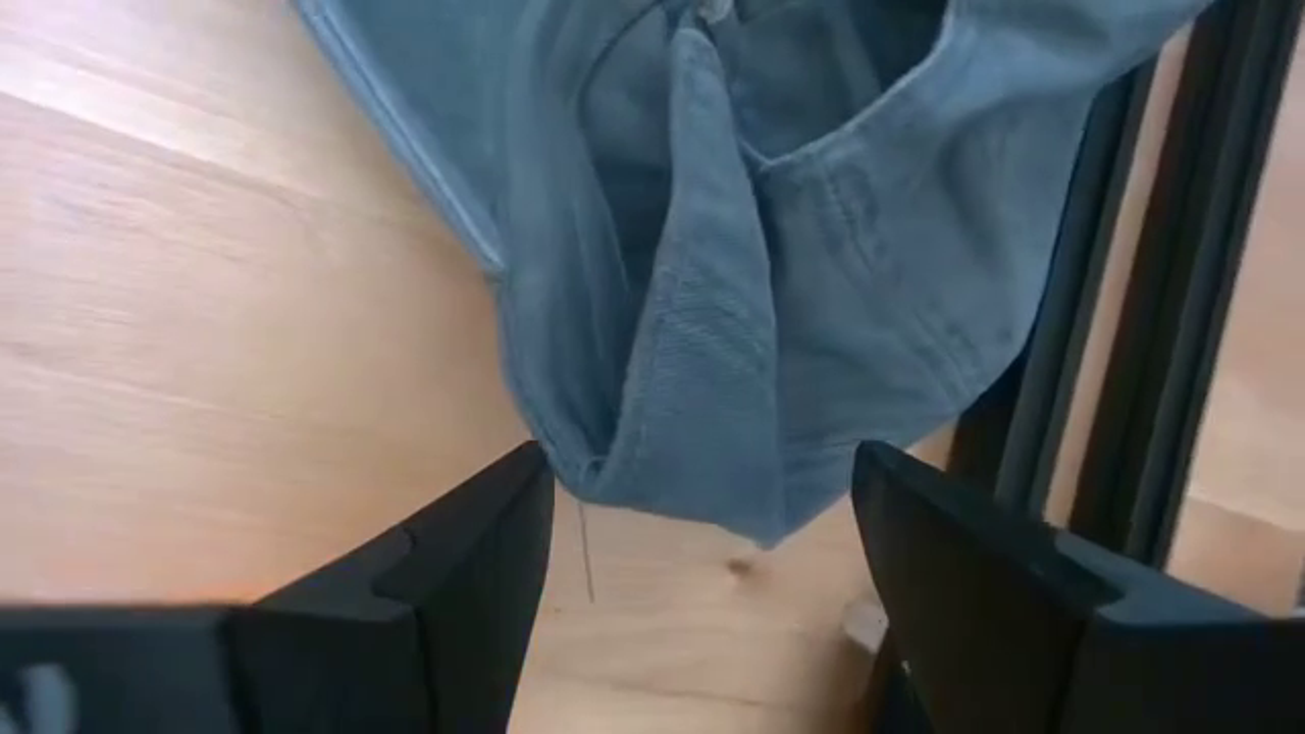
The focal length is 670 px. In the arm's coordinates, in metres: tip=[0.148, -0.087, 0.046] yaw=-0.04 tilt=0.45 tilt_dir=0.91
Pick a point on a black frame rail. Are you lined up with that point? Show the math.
Black frame rail: pixel (1169, 270)
Going straight down, the gripper lands at: (686, 464)
Error right in the image ≈ 0.189 m
Error up in the image ≈ 0.051 m
Image right, in the arm's axes = (cos(yaw), sin(yaw)) = (cos(-0.04), sin(-0.04)) = (0.999, -0.040)
Image up, in the arm's axes = (-sin(yaw), cos(yaw)) = (0.040, 0.999)
Move = error right · image right + error up · image up = 0.189 · (0.999, -0.040) + 0.051 · (0.040, 0.999) = (0.191, 0.043) m
New position = tip + move = (0.148, -0.087) + (0.191, 0.043) = (0.339, -0.044) m
Distance to move = √(0.191² + 0.043²) = 0.196 m
Lined up (within 0.02 m)? 0.196 ≥ 0.02, so no
